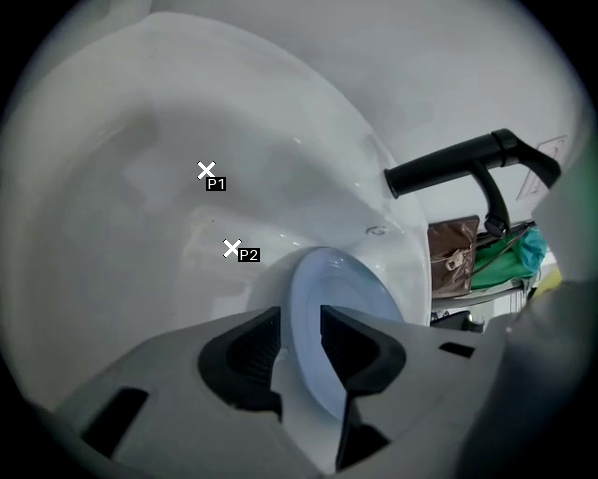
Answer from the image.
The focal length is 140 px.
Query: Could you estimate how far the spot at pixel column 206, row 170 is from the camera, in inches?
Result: 3.8 inches
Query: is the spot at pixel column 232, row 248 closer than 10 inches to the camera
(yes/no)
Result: yes
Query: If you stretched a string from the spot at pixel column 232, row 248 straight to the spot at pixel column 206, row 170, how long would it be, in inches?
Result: 3.3 inches
